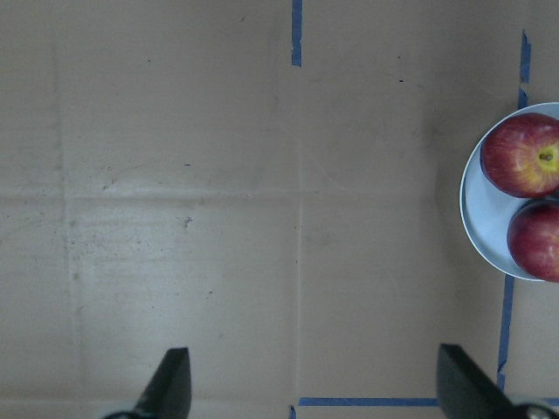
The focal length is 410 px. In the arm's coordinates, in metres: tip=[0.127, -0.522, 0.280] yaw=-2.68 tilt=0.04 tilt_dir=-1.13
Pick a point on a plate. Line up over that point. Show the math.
Plate: pixel (487, 209)
Spot straight below the gripper: (294, 248)
Gap right in the image ≈ 0.203 m
Gap up in the image ≈ 0.039 m
Image right, in the arm's axes = (cos(yaw), sin(yaw)) = (cos(-2.68), sin(-2.68)) = (-0.895, -0.445)
Image up, in the arm's axes = (-sin(yaw), cos(yaw)) = (0.445, -0.895)
Move = gap right · image right + gap up · image up = 0.203 · (-0.895, -0.445) + 0.039 · (0.445, -0.895) = (-0.164, -0.125) m
Goal = tip + move = (0.127, -0.522) + (-0.164, -0.125) = (-0.037, -0.647) m
Length of the move = √((-0.164)² + (-0.125)²) = 0.206 m
Lined up before moving (within 0.02 m)? 0.206 ≥ 0.02, so no
